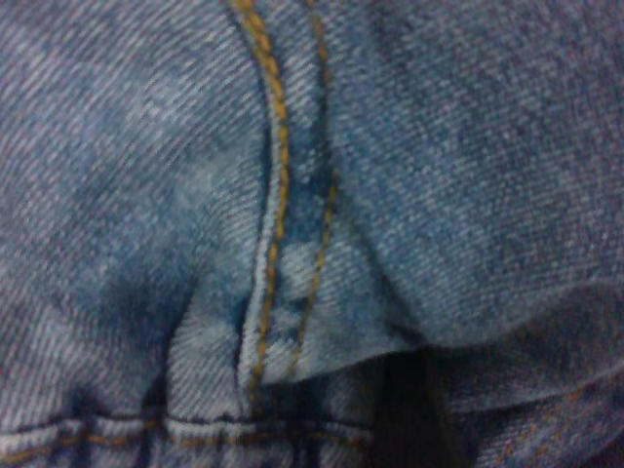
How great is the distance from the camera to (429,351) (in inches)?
4.43

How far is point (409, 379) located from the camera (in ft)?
0.344

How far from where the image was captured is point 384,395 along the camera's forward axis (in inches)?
4.02

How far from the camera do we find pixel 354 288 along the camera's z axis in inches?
3.96

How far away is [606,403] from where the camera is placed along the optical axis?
0.120 meters

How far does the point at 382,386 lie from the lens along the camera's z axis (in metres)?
0.105

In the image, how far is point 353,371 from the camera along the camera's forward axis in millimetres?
111

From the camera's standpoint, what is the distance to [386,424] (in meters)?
0.093

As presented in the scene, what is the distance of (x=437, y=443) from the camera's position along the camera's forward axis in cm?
8.7
